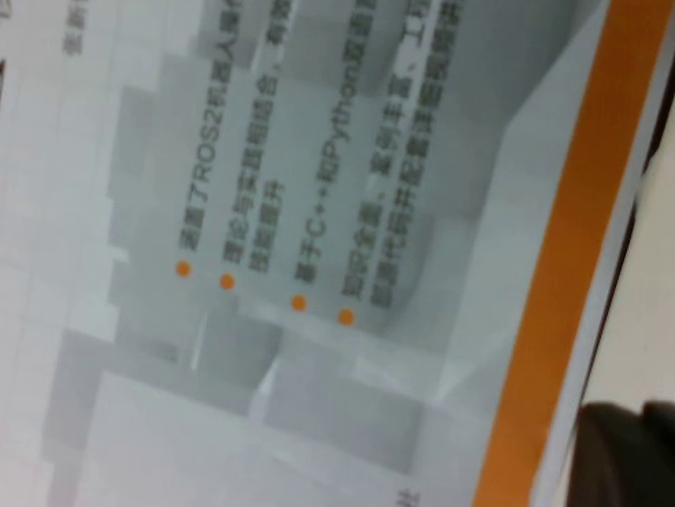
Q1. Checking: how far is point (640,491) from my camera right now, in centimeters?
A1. 9.2 centimeters

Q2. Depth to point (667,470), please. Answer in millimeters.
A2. 97 millimeters

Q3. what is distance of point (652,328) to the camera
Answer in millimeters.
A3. 201 millimeters

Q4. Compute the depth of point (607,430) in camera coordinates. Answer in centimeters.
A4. 10.7 centimeters

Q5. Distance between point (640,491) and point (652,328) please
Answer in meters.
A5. 0.116 meters

